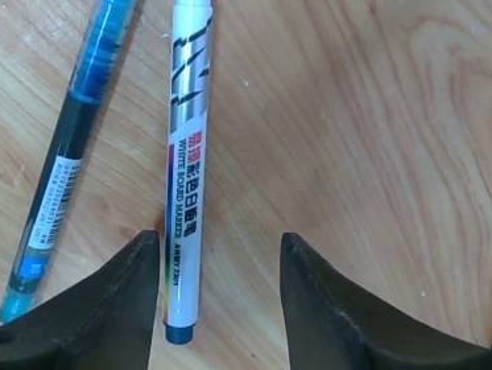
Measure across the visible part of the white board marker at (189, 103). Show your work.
True size ≈ 1.0 cm
Edges: (169, 102), (207, 104)
Size in pixels = sqrt((207 - 169)^2 + (104 - 102)^2) = 38 px
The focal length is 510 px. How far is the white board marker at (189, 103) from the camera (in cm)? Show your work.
Distance from the camera = focal length * true size / size in pixels = 510 * 1.0 / 38 = 13.4 cm
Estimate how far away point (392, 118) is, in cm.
14.4
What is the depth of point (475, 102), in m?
0.142
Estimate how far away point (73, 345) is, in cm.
7.0
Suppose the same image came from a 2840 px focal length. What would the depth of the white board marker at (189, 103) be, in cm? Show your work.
Distance from the camera = focal length * true size / size in pixels = 2840 * 1.0 / 38 = 74.7 cm
